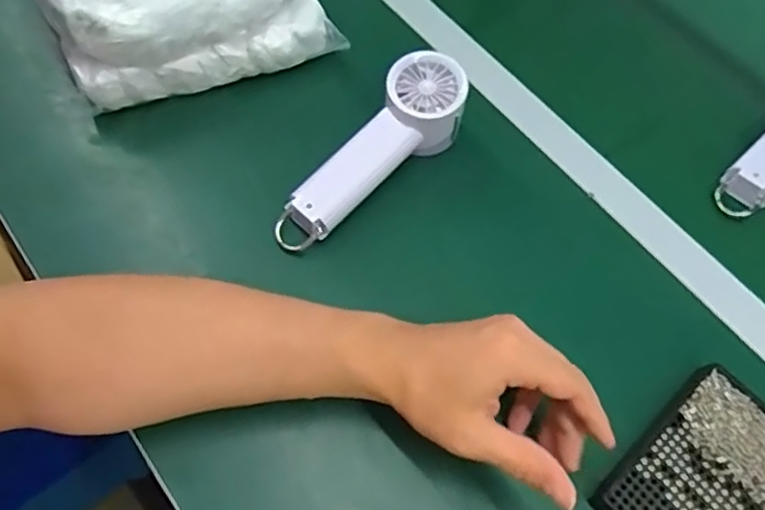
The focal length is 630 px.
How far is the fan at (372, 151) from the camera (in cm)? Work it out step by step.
Endpoints: (451, 57), (298, 252)
Real span ≈ 20.1 cm
Span in pixels = √((451 - 298)² + (252 - 57)²) = 248 px
Depth = focal length · real span / span in pixels = 630 · 20.1 / 248 = 51.1 cm
